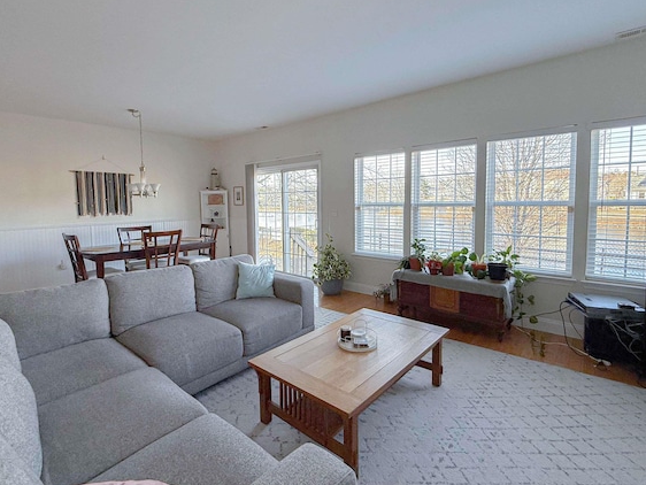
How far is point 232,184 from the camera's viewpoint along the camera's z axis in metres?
6.95

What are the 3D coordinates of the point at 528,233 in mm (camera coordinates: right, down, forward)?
(2165, -87, 3589)

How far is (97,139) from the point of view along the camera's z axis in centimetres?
559

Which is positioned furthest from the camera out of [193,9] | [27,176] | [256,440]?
[27,176]

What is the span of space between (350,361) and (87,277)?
11.6ft

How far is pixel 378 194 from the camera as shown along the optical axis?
187 inches

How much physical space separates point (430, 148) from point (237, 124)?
10.6 feet

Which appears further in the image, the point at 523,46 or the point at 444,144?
the point at 444,144

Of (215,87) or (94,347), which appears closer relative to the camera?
(94,347)

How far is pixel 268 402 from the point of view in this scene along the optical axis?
2.02 metres

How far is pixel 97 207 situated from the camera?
5648 mm

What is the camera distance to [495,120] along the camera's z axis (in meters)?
3.68

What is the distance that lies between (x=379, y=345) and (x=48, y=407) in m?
1.71

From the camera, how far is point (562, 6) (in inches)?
95.9

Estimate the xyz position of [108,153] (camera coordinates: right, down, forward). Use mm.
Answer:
(-3512, -1454, 5722)

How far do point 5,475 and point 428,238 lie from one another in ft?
13.6

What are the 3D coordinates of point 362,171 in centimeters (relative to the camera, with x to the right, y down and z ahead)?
(57, -100, 490)

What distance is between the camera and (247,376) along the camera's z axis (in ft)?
8.46

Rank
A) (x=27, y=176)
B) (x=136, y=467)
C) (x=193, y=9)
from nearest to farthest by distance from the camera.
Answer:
(x=136, y=467), (x=193, y=9), (x=27, y=176)

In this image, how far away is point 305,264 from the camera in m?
5.99

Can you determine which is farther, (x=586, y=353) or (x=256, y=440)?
(x=586, y=353)

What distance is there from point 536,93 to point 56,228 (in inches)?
257

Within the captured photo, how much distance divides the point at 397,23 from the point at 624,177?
243cm
